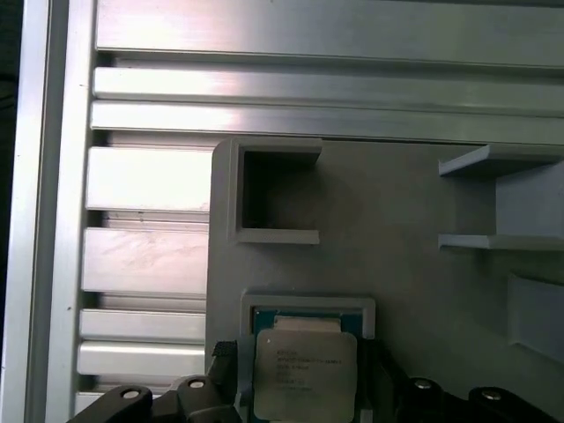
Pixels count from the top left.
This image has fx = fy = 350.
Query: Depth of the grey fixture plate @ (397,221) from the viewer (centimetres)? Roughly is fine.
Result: 16
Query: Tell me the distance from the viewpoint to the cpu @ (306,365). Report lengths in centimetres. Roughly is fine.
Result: 15
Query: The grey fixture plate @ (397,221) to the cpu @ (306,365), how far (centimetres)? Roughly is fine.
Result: 8
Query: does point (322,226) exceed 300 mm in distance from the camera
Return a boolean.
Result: false
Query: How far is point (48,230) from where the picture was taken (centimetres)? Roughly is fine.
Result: 17
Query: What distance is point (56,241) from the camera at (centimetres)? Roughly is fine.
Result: 17
